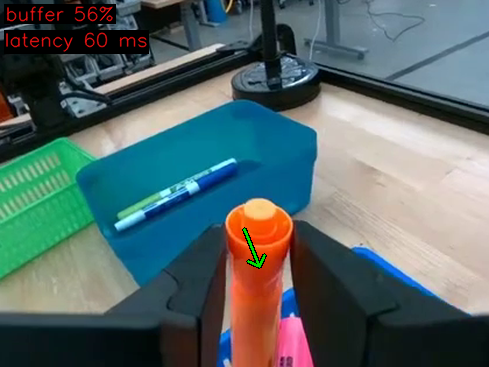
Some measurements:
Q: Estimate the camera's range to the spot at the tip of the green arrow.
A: Roughly 4 inches
